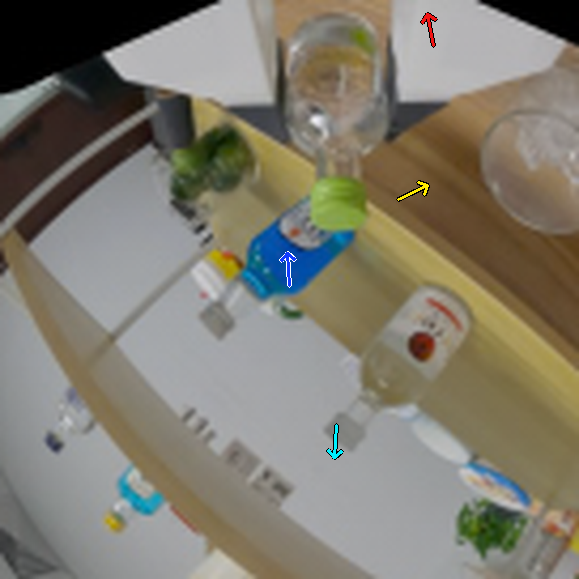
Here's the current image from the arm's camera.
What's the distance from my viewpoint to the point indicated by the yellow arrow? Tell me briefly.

34.8 cm, roughly.

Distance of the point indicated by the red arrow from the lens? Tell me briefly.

About 5.6 cm from the camera.

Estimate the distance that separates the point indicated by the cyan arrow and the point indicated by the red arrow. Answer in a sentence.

I'd say 195.6 cm.

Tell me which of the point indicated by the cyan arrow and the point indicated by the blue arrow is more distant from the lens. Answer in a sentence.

That's the point indicated by the cyan arrow.

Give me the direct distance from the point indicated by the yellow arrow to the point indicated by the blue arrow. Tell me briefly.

About 22.4 cm.

